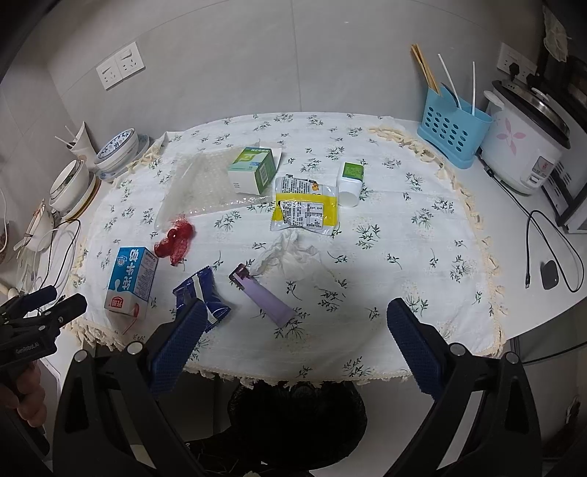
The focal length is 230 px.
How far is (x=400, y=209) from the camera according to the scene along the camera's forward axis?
0.341 metres

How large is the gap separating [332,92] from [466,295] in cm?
50.5

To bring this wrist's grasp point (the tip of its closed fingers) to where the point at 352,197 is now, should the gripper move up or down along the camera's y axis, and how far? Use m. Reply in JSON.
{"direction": "up", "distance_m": 0.099}

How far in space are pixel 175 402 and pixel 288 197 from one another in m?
0.781

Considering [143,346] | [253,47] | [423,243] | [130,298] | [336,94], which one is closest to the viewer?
[143,346]

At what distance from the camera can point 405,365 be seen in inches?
8.78

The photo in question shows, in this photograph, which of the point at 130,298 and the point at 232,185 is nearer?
the point at 130,298

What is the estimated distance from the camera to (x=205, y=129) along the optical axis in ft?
1.709

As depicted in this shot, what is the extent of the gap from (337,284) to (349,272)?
2.4 centimetres

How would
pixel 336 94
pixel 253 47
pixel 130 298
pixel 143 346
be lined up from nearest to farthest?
pixel 143 346 → pixel 130 298 → pixel 253 47 → pixel 336 94

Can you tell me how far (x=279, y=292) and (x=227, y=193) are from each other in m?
0.204

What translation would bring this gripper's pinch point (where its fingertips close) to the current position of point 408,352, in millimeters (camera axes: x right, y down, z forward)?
(46, 13, -48)

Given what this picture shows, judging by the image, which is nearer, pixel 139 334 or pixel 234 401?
pixel 139 334

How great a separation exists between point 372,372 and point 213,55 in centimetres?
66.1

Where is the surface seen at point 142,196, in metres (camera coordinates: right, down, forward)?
(-0.350, -0.096, 0.414)

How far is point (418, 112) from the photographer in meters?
0.467

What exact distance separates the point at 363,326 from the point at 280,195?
21.2 cm

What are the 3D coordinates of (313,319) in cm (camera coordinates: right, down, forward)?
(1.8, 9.8, 26.5)

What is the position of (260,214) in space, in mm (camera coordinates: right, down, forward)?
(-61, -40, 355)

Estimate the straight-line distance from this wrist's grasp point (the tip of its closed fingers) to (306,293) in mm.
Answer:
158

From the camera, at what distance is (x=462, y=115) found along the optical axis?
0.313 metres

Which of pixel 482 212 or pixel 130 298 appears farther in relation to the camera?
pixel 482 212

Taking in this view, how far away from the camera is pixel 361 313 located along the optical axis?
0.264 meters

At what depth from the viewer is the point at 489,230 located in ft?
1.009

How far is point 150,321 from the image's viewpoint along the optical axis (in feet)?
0.887

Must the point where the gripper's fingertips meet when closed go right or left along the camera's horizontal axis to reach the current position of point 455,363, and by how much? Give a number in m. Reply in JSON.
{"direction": "right", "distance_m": 0.052}

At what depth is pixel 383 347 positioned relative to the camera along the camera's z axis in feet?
0.776
